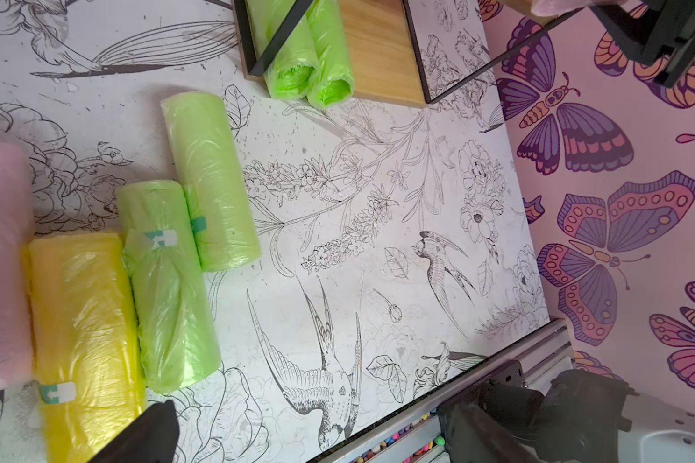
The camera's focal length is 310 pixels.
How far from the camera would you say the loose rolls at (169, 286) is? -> About 21.0 centimetres
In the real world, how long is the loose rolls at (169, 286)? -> About 13.1 centimetres
